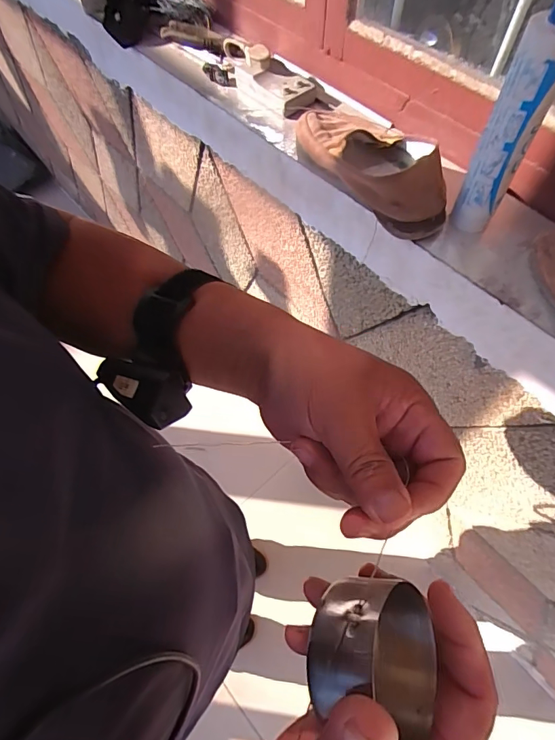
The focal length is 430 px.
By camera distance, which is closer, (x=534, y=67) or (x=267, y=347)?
(x=267, y=347)

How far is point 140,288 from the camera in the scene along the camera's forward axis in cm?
29.4

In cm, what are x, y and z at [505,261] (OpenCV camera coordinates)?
(26.2, -12.4, 49.1)

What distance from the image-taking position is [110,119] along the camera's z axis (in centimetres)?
102.2

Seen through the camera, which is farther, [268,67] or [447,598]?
[268,67]

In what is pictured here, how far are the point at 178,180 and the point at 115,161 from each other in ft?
1.273

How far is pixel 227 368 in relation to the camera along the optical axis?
11.08 inches

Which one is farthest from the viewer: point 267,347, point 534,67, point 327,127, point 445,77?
point 327,127

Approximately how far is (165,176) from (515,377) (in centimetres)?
82.9

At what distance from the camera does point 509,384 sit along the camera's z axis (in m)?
0.521

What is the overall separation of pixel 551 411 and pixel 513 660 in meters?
0.960

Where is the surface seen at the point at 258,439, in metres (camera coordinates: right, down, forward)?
(-0.062, 0.224, 1.379)

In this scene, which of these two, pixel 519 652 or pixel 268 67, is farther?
pixel 519 652

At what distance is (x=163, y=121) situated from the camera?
0.815 metres

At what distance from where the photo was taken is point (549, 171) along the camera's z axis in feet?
1.536

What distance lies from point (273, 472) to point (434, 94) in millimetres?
1065

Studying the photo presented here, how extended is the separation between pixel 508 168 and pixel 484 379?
25.2cm

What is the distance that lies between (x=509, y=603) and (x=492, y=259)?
2.704ft

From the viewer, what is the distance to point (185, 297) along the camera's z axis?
0.282 meters

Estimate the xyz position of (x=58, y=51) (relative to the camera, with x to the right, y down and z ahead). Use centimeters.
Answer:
(-53.4, -77.3, 104.1)

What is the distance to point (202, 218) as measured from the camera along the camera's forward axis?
3.065ft

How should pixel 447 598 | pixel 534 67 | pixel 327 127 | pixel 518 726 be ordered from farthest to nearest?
pixel 518 726
pixel 327 127
pixel 534 67
pixel 447 598

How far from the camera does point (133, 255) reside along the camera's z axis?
0.314 meters
